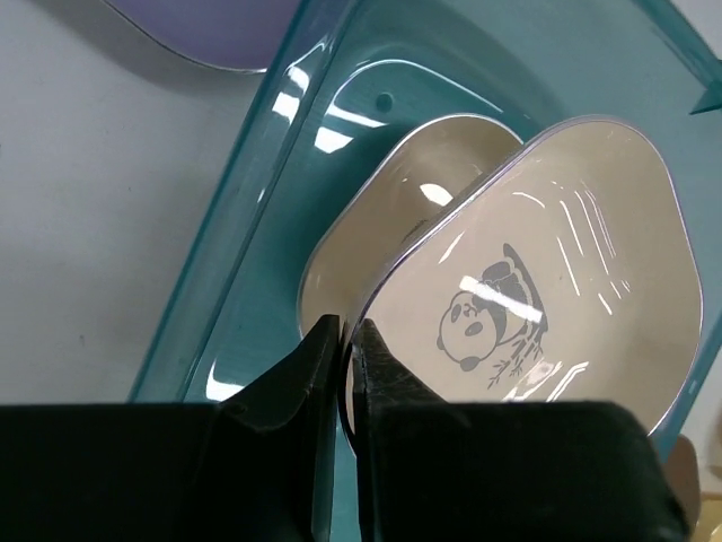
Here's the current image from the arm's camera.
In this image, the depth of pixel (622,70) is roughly 0.26 metres.
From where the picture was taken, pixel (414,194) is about 0.20 metres away.
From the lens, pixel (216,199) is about 0.20 metres away.
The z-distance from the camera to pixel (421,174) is 0.20 metres.
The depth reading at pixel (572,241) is 0.18 metres.
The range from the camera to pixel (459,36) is 0.22 metres.
